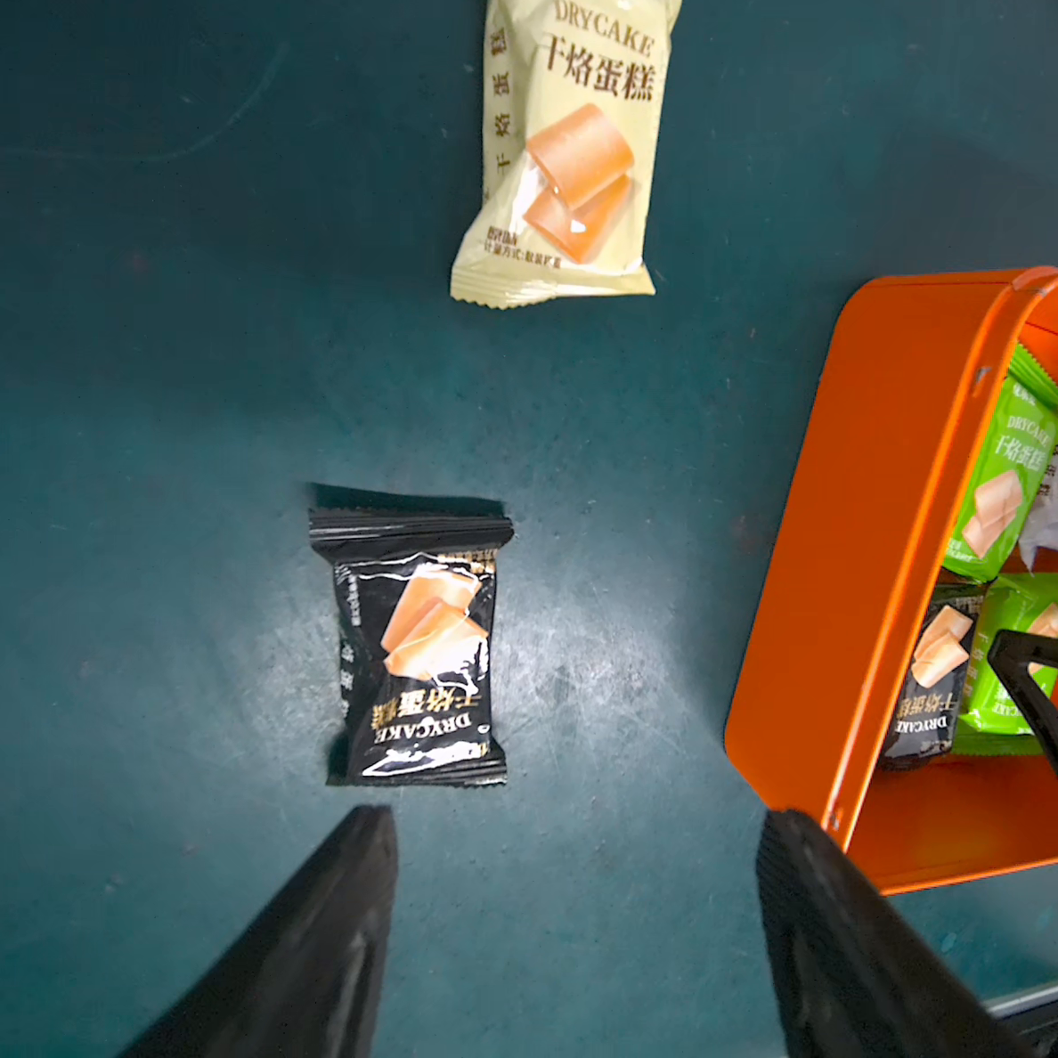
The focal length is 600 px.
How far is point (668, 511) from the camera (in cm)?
19.5
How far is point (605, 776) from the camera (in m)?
0.21
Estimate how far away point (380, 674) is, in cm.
15.8
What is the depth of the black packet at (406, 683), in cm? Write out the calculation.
Real span ~ 7.5 cm
Opposite edges: (404, 784), (412, 513)
Apparent span = sqrt((412 - 404)**2 + (784 - 513)**2) = 271 px
Distance from the camera = focal length * real span / apparent span = 600 * 7.5 / 271 = 16.6 cm
